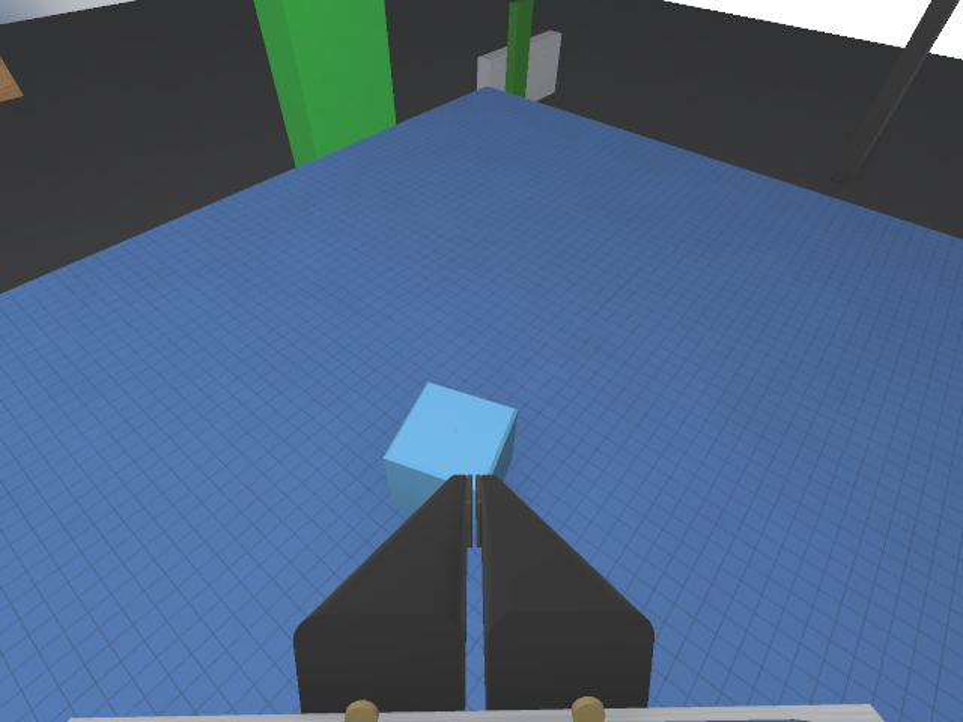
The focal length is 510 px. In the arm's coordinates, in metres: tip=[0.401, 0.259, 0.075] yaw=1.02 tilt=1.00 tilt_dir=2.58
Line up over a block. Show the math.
Block: pixel (449, 444)
Where the gripper would land, going straight down: (471, 581)
Gap right in the image ≈ -0.009 m
Gap up in the image ≈ 0.040 m
Image right, in the arm's axes = (cos(yaw), sin(yaw)) = (cos(1.02), sin(1.02)) = (0.523, 0.852)
Image up, in the arm's axes = (-sin(yaw), cos(yaw)) = (-0.852, 0.523)
Move = gap right × image right + gap up × image up = -0.009 × (0.523, 0.852) + 0.040 × (-0.852, 0.523) = (-0.039, 0.013) m
Goal = tip + move = (0.401, 0.259) + (-0.039, 0.013) = (0.362, 0.272) m
Distance to move = √((-0.039)² + 0.013²) = 0.041 m
Lined up to begin with (within 0.02 m)? 0.041 ≥ 0.02, so no
